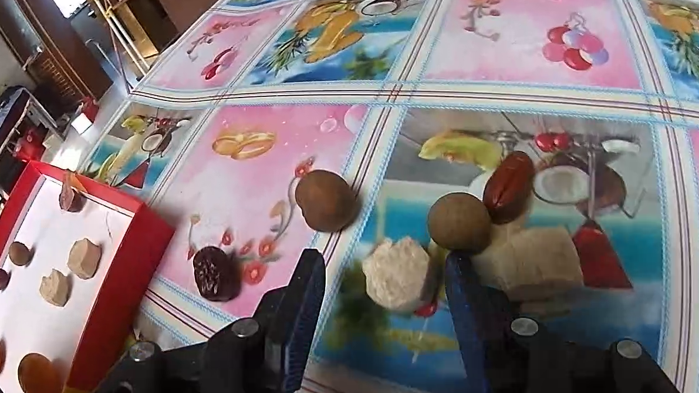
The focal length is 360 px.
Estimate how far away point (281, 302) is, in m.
0.091
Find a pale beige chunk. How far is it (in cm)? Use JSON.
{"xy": [87, 254], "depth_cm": 16.6}
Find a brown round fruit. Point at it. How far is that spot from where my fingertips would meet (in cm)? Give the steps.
Where the fingertips would meet: at (387, 264), depth ≈ 12.9 cm
Brown round fruit: at (458, 219), depth ≈ 11.7 cm
Forward = object depth - fingertip depth = 11.7 - 12.9 = -1.2 cm
Right of the fingertips ≈ 2.4 cm
Down from the fingertips ≈ -1.8 cm
Total distance = √(forward² + right² + down²) = √((-1.2)² + 2.4² + (-1.8)²) = 3.2 cm
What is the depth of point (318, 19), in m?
0.291
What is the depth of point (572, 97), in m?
0.160
